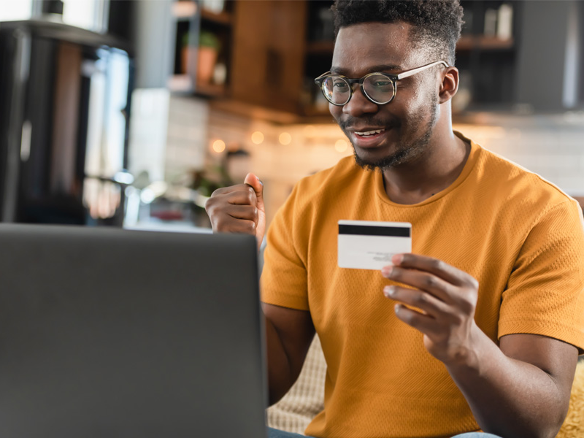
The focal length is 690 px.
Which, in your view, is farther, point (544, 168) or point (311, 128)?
point (311, 128)

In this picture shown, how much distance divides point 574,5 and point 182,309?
4010 millimetres

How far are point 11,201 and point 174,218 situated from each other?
124 centimetres

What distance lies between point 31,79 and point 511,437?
2.56 meters

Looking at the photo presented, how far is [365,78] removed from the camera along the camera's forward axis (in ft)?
3.72

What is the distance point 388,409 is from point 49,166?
2.26 metres

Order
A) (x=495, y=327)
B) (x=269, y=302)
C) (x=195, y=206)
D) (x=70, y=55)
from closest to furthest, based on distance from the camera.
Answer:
(x=495, y=327), (x=269, y=302), (x=70, y=55), (x=195, y=206)

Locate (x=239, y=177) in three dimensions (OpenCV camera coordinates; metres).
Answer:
(-0.37, -0.29, 4.82)

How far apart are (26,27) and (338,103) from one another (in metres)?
2.19

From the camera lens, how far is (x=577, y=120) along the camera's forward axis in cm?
430

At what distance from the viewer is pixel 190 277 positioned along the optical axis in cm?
62

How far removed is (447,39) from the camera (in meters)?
1.27

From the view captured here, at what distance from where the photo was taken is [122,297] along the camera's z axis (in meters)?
0.64

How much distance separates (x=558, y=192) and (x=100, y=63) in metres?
2.50

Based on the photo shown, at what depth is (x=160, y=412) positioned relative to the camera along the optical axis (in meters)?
0.66

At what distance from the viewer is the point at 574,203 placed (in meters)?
1.12

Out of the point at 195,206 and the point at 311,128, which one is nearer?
the point at 195,206

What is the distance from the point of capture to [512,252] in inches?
42.2

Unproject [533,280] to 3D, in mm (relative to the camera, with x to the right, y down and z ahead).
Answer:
(358, 91, 1030)

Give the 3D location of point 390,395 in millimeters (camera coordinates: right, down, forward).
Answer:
(157, 283, 1115)

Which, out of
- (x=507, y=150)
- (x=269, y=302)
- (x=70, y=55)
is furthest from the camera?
(x=507, y=150)

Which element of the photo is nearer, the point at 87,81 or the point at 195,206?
the point at 87,81

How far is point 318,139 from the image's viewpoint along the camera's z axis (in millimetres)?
5370
